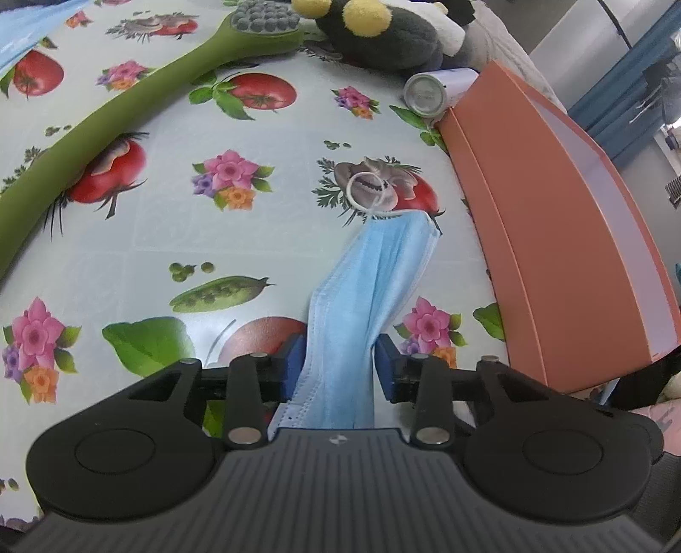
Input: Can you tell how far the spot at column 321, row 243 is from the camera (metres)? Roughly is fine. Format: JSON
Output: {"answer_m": 0.22}
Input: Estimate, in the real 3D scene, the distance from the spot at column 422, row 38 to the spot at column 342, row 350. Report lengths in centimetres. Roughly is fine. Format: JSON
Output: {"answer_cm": 38}
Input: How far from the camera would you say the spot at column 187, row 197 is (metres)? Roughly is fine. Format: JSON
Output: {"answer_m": 0.19}
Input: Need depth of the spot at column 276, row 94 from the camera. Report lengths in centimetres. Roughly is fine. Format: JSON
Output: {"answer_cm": 28}
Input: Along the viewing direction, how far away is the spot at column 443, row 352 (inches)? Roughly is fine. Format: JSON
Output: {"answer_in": 8}
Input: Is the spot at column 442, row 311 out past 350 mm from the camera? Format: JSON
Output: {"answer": false}
